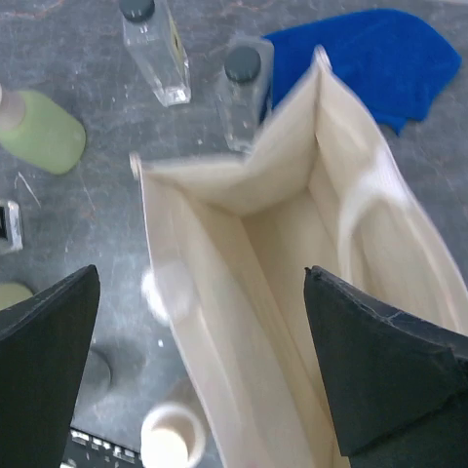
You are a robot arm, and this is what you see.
(1) Range to the squat silvery bottle seen at [153, 44]?
A: 25.1 cm
B: 15.5 cm
C: 40.7 cm
Solution: C
(2) Where's the squat silvery bottle seen at [153, 44] relative to the claw, left or right?
A: right
B: left
Solution: B
